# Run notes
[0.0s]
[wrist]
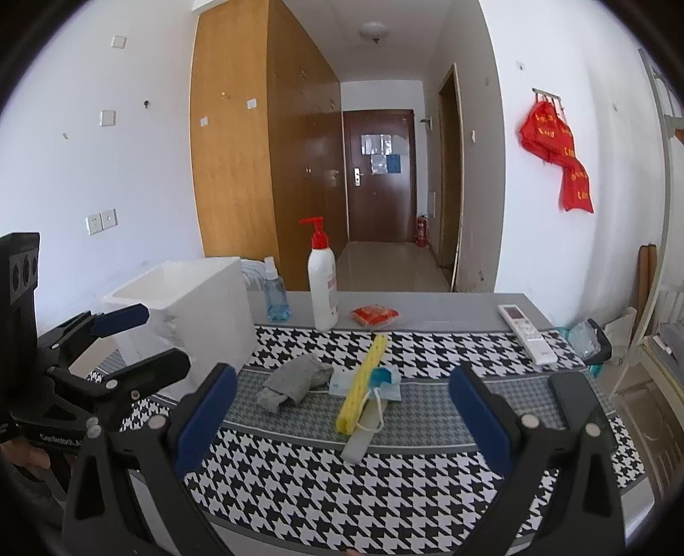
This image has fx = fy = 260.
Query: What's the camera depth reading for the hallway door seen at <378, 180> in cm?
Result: 361 cm
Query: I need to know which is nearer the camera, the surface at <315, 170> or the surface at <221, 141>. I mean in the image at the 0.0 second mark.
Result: the surface at <221, 141>
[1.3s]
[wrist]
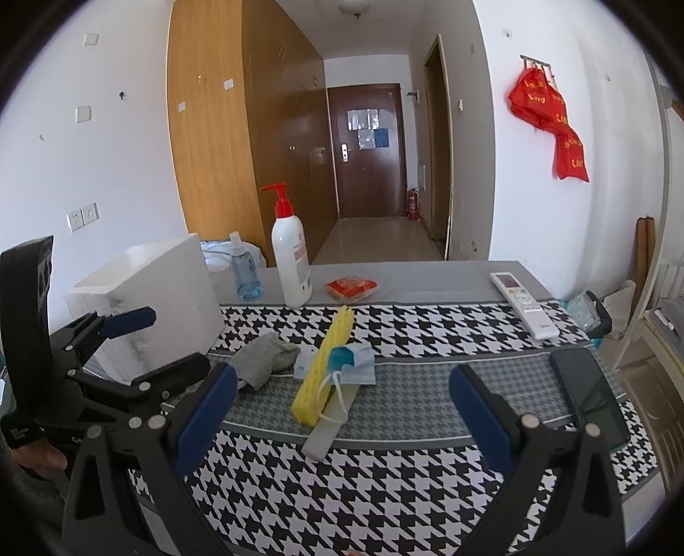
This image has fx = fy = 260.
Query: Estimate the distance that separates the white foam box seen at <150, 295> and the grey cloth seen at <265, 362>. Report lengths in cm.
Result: 16 cm
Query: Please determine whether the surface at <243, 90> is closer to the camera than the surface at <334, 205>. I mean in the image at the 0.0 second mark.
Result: yes
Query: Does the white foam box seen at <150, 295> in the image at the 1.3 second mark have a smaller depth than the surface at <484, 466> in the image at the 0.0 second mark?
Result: no
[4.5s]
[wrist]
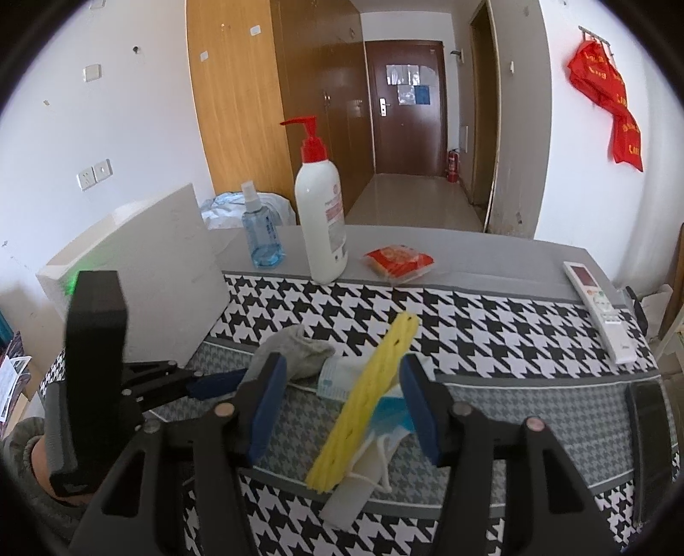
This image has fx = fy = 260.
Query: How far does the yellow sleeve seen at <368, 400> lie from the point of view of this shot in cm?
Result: 13 cm
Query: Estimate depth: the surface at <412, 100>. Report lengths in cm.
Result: 273 cm
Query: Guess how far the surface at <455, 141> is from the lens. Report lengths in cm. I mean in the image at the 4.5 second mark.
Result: 295 cm
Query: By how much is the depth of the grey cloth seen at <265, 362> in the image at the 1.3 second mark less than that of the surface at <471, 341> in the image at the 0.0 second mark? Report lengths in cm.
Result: 13 cm
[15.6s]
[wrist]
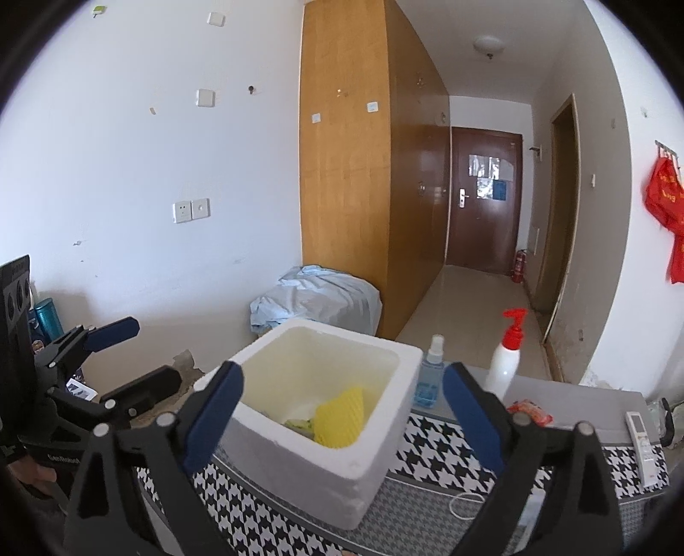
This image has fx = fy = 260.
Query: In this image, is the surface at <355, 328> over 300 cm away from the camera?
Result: no
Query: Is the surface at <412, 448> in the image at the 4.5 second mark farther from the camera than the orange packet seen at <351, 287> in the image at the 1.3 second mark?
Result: no
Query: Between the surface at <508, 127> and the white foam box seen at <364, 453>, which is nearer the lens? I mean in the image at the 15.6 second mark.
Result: the white foam box seen at <364, 453>
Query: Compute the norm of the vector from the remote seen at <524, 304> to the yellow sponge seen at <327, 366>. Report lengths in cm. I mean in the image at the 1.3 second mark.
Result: 33 cm
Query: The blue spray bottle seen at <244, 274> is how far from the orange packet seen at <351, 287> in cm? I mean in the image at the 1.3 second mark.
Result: 19 cm
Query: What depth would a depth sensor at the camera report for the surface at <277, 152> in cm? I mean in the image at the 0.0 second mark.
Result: 141 cm
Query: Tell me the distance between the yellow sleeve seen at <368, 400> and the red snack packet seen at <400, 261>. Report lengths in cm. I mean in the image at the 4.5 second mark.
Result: 21 cm
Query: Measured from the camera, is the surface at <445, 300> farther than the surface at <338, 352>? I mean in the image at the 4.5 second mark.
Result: yes
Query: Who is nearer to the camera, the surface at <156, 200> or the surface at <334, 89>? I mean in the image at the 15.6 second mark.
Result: the surface at <156, 200>
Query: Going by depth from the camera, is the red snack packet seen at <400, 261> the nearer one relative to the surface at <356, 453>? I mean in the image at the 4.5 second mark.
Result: no
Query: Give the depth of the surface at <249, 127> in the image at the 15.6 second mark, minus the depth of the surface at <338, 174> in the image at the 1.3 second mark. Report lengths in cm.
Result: -253 cm
